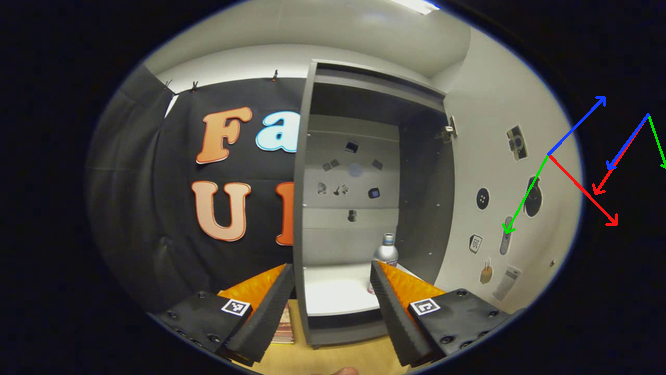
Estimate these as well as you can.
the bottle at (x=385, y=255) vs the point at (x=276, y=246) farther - the point at (x=276, y=246)
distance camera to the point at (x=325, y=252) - 52.0 cm
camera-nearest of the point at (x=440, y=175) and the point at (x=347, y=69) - the point at (x=347, y=69)
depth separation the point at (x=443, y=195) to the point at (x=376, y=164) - 20.2 cm
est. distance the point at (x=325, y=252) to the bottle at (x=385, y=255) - 24.1 cm
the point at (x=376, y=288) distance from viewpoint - 11.6 cm
